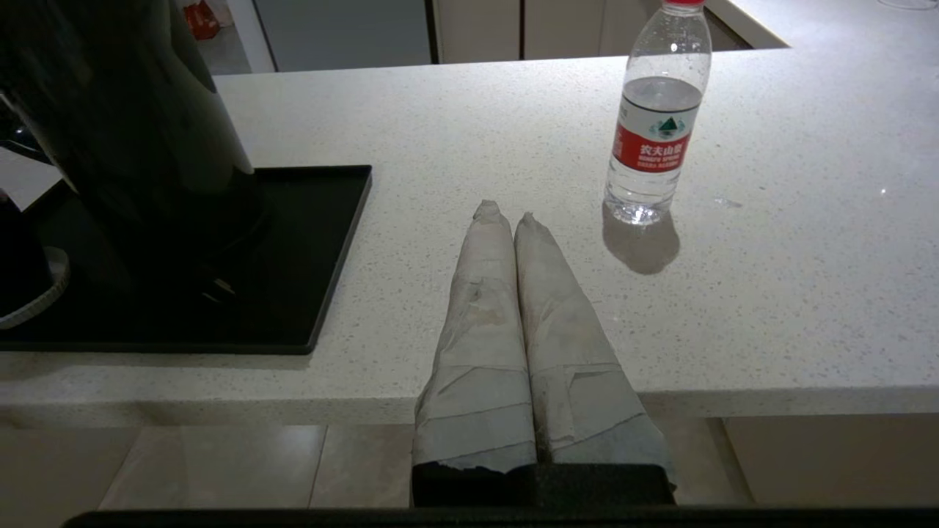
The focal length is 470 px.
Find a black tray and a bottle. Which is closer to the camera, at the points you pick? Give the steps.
Black tray: at (99, 320), depth ≈ 38.7 cm
Bottle: at (670, 57), depth ≈ 33.7 cm
Depths: 33.7 < 38.7
Answer: bottle
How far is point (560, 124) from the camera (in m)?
0.568
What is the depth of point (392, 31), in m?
1.598
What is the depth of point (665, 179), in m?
0.398
